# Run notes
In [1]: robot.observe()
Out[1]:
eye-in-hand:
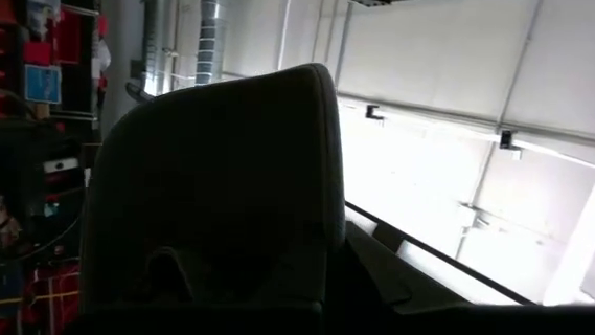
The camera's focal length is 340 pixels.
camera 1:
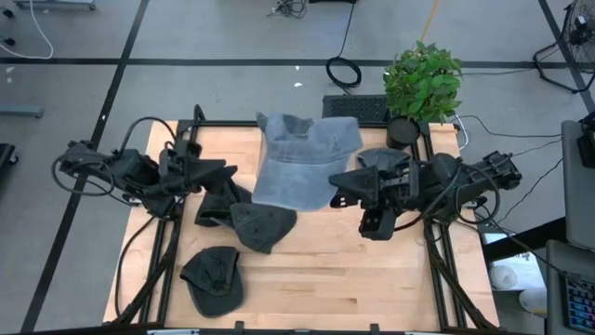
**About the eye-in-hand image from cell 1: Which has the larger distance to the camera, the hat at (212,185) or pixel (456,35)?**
pixel (456,35)

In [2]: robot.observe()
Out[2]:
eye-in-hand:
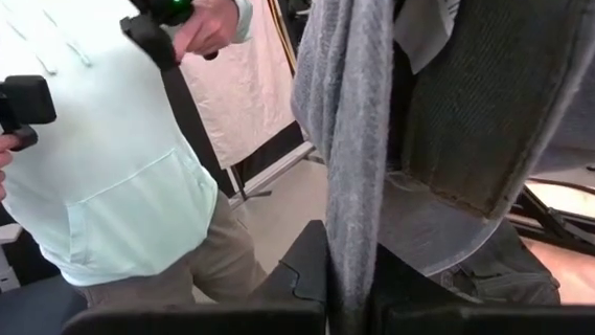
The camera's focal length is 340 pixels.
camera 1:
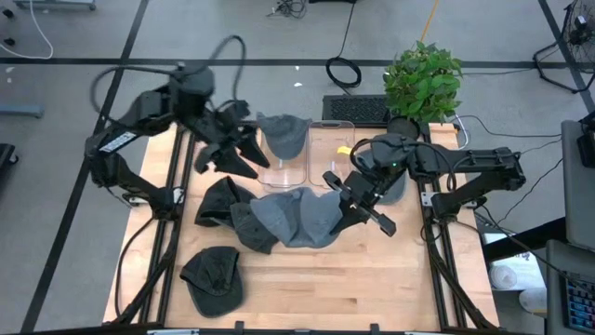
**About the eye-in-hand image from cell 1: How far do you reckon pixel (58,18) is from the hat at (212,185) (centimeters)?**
287 cm

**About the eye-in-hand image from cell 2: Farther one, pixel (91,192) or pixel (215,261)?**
pixel (215,261)

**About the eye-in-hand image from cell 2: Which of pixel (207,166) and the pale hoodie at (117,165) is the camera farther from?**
pixel (207,166)

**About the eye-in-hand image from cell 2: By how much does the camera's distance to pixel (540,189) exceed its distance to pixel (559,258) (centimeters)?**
13 cm

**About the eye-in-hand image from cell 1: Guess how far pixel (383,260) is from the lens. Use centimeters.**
8 cm

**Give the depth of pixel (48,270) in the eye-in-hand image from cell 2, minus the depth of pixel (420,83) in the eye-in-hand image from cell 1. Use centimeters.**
-96 cm

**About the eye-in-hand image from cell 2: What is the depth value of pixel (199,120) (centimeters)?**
221 cm

